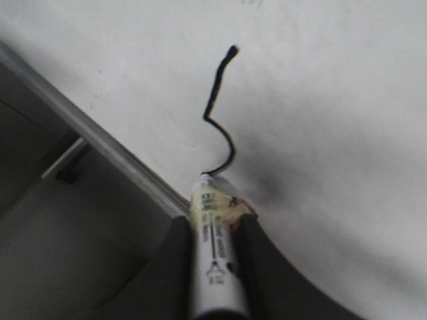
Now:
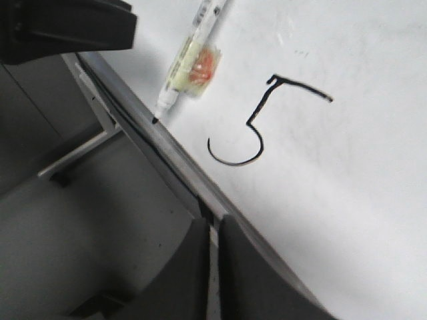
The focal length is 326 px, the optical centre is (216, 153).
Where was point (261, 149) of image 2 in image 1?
[232, 150]
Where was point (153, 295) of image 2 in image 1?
on the gripper
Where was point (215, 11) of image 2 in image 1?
out of view
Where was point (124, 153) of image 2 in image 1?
hidden
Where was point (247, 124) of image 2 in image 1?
[205, 118]
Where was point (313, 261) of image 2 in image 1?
hidden
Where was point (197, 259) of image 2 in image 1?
on the gripper
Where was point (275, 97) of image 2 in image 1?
[232, 76]
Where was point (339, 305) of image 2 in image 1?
out of view
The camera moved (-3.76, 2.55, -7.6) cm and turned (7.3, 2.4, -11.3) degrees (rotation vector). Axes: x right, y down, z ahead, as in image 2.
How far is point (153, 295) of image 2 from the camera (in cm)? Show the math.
Match in image 1: it moves with the camera, so can't triangulate
Depth ~ 6.9 cm
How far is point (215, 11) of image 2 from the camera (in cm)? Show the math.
Match in image 1: out of view, so can't triangulate
Depth ~ 24.7 cm
